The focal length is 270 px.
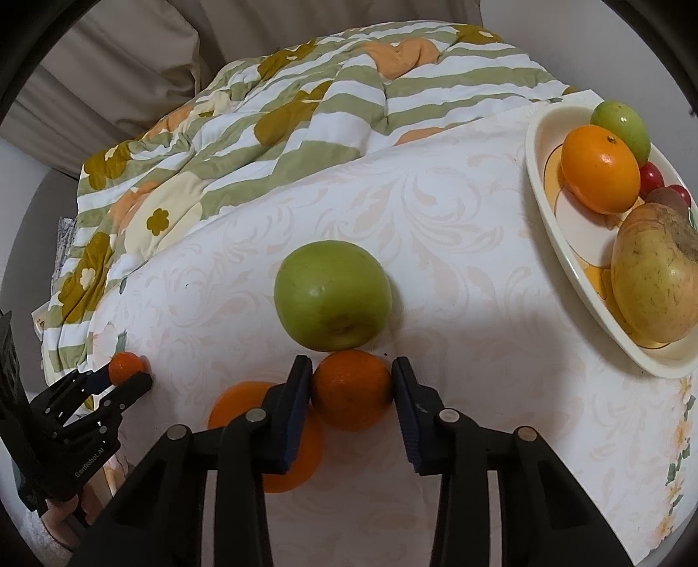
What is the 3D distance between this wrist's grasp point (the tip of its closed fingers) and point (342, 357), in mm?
22

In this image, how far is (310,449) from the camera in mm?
104

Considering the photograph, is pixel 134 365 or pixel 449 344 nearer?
pixel 449 344

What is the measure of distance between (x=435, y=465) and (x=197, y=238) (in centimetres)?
22.8

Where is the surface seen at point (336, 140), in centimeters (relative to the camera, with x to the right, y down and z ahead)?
(-2.0, -23.9, 35.4)

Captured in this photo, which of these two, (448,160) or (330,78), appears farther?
(330,78)

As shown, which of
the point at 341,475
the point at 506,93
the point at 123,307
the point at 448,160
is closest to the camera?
the point at 341,475

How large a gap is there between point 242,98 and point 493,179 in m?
0.84

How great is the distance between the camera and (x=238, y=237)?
0.599ft

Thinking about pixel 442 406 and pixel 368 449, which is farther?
pixel 368 449

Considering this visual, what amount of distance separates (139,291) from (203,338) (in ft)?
0.39

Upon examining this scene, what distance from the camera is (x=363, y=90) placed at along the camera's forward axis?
40.5 cm

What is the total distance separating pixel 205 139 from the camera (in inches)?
21.60

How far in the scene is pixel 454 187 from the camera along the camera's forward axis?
14.8 centimetres

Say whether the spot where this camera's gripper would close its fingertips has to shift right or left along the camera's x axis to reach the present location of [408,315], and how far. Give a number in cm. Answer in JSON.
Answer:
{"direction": "right", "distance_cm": 2.9}

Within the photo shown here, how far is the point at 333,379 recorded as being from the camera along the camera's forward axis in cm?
10.5

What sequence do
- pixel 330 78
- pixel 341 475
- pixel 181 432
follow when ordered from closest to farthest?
pixel 181 432, pixel 341 475, pixel 330 78

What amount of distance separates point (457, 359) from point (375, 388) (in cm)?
4.7

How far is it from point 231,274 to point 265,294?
36 millimetres

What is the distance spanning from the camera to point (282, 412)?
80mm

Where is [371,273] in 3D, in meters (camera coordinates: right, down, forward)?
(0.009, -0.010, 0.107)

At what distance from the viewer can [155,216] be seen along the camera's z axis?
0.48 metres

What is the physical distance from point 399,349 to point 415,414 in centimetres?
5.3

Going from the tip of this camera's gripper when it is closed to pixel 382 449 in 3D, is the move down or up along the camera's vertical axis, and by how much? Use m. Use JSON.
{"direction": "down", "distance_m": 0.040}

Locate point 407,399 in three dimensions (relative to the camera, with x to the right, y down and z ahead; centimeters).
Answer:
(2.1, 3.6, 8.9)

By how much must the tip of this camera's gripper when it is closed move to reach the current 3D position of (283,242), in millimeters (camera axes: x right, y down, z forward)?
(-44, -73, 40)

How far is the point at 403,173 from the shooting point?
0.527 ft
